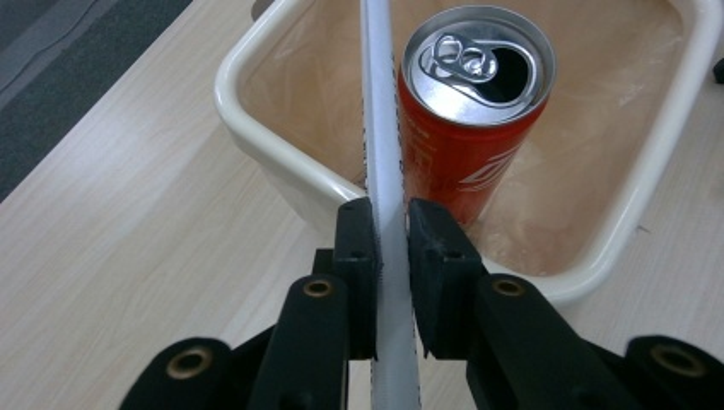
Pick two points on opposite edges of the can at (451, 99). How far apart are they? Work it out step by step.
Physical size ≈ 5.2 cm
Endpoints: (400, 74), (525, 136)
Size in pixels = √((525 − 400)² + (136 − 74)²) = 140 px
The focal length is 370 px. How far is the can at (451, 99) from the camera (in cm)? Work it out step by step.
Distance from the camera = focal length × physical size ÷ size in pixels = 370 × 5.2 ÷ 140 = 13.7 cm
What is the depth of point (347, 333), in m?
0.062
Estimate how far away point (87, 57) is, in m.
1.215
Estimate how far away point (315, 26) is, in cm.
17.6
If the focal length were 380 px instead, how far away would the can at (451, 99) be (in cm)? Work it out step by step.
Distance from the camera = focal length × physical size ÷ size in pixels = 380 × 5.2 ÷ 140 = 14.1 cm
